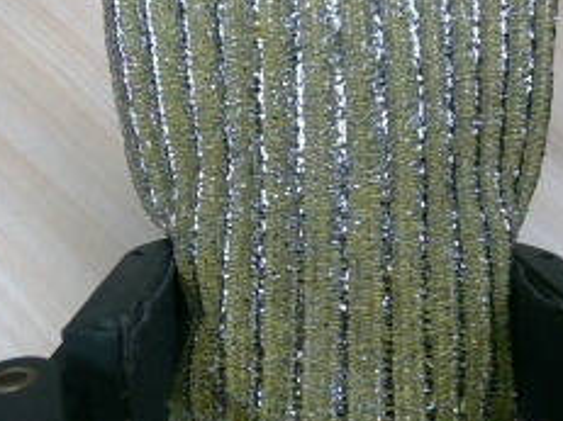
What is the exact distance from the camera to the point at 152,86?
0.277 ft

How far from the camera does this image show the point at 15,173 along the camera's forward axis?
0.576 ft

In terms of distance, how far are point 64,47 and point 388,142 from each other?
0.498 ft

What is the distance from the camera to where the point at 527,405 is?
80 millimetres

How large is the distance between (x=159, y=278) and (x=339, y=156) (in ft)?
0.111

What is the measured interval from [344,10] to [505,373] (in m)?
0.061

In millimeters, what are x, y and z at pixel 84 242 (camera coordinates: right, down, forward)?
(-63, 10, 170)

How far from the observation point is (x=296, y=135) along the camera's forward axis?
7.9 cm

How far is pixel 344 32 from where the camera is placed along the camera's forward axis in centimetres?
7.7

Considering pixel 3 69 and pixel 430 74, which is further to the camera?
pixel 3 69

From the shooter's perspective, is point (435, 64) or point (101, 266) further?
point (101, 266)

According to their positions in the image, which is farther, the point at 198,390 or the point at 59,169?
the point at 59,169

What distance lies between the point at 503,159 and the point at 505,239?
0.042ft

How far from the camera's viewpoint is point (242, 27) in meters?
0.079

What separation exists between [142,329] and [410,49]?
5.5 cm

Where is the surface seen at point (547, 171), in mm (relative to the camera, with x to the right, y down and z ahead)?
(93, -14, 185)

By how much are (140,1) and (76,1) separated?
0.131 metres

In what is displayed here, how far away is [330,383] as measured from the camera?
0.077m

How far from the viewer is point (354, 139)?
7.8 centimetres

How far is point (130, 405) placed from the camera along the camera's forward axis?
0.069 m

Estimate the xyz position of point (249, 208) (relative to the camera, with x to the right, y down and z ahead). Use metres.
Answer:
(-0.005, 0.000, 0.081)
